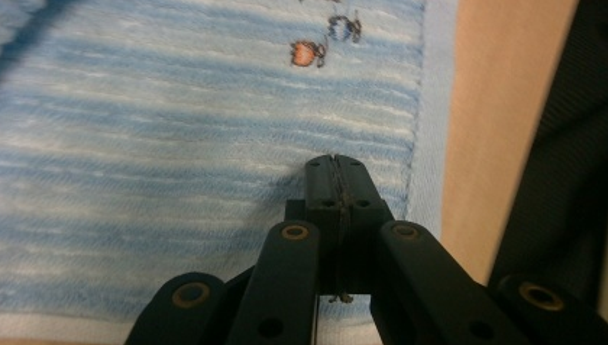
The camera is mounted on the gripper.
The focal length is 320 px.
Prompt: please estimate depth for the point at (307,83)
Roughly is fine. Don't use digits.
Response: five inches

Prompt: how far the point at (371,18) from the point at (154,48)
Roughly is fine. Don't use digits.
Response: four inches

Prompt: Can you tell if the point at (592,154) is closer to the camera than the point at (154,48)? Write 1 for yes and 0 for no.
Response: 0

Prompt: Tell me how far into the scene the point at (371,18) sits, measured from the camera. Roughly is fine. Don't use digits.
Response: five inches

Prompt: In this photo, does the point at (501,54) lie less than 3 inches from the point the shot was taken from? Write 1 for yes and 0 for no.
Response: 0

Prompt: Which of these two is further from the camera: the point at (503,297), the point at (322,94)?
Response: the point at (322,94)

